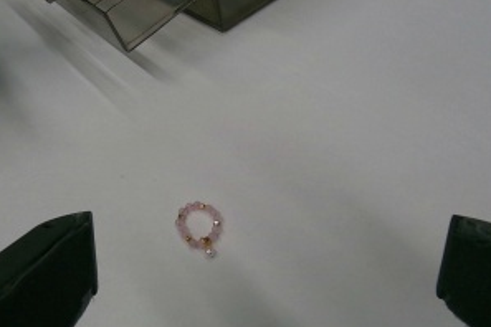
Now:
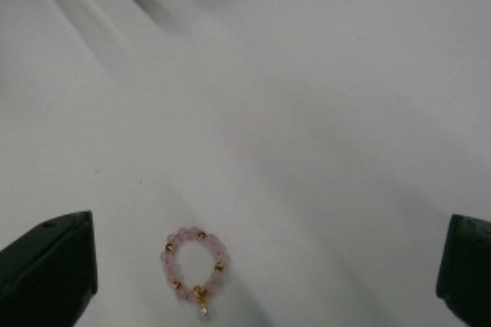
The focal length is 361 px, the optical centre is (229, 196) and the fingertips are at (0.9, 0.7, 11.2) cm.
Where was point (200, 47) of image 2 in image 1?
[190, 90]
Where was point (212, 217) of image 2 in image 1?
[209, 194]
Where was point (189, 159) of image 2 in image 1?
[189, 160]
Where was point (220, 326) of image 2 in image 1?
[220, 263]
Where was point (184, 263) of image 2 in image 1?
[191, 225]
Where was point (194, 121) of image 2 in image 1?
[191, 137]
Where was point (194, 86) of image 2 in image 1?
[188, 115]
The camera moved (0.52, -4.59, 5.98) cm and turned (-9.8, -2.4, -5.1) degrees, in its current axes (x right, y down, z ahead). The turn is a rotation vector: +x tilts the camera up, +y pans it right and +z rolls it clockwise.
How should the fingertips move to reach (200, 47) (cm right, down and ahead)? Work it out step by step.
Same point in image 1: (190, 90)
Lens distortion: small
Without the rotation = (190, 90) rotated by (9.8, 2.4, 5.1) degrees = (216, 17)
Shift in y = 17 - 47 = -30 px
Pixels from centre = 17 - 196 = -179 px
Depth = (focal length * move down - pixels from centre * move ahead) / shift = (361 * (-4.59) - (-179) * 5.98) / (-30) = (-1656.99 - (-1070.42)) / (-30) = -586.57 / (-30) = 19.6 cm
Right of the camera = (x - centre x) * depth / focal length = (200 - 229) * 19.6 / 361 = -1.6 cm
Down from the camera = (y - centre y) * depth / focal length = (47 - 196) * 19.6 / 361 = -8.1 cm
Offset = (right, down, depth) - fingertips = (-1.6, -8.1, 19.6) - (0.9, 0.7, 11.2) = (-2.5, -8.8, 8.4) cm
Would closing now pinch that exact spot? no
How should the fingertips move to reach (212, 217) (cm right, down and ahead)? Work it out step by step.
Same point in image 1: (209, 194)
Lens distortion: small
Without the rotation = (209, 194) rotated by (9.8, 2.4, 5.1) degrees = (227, 131)
Shift in y = 131 - 217 = -86 px
Pixels from centre = 131 - 196 = -65 px
Depth = (focal length * move down - pixels from centre * move ahead) / shift = (361 * (-4.59) - (-65) * 5.98) / (-86) = (-1656.99 - (-388.7)) / (-86) = -1268.29 / (-86) = 14.7 cm
Right of the camera = (x - centre x) * depth / focal length = (212 - 229) * 14.7 / 361 = -0.7 cm
Down from the camera = (y - centre y) * depth / focal length = (217 - 196) * 14.7 / 361 = 0.9 cm
Offset = (right, down, depth) - fingertips = (-0.7, 0.9, 14.7) - (0.9, 0.7, 11.2) = (-1.6, 0.2, 3.5) cm
Would closing now pinch that exact spot? no
